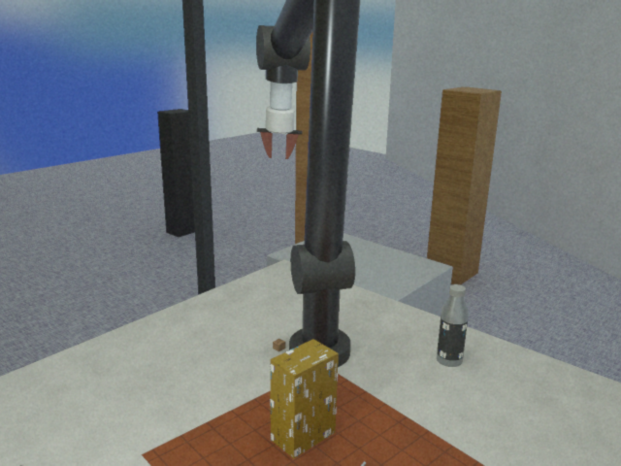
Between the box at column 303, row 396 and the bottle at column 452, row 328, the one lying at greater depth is the bottle.
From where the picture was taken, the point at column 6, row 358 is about 231.8 cm away.
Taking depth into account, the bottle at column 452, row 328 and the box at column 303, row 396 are 37.7 cm apart.
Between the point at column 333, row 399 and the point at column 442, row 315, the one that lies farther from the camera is the point at column 442, row 315.
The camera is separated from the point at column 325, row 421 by 93.0 cm.
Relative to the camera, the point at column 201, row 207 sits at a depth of 257.6 cm.
